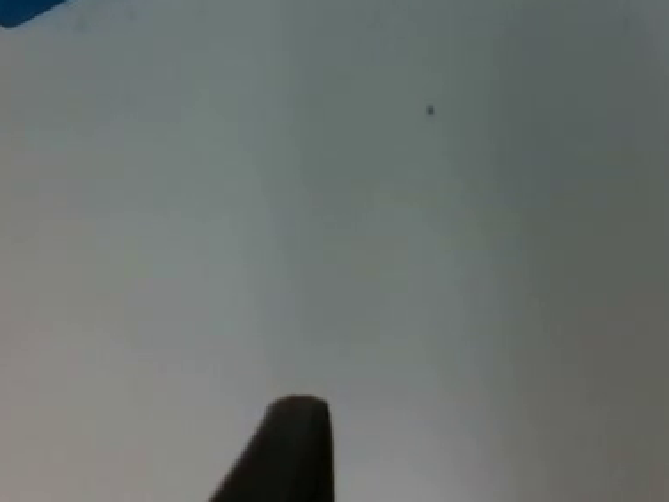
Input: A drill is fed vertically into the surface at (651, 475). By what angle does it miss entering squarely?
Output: ~0°.
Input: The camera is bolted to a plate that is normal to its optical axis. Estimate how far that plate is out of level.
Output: ~9°.
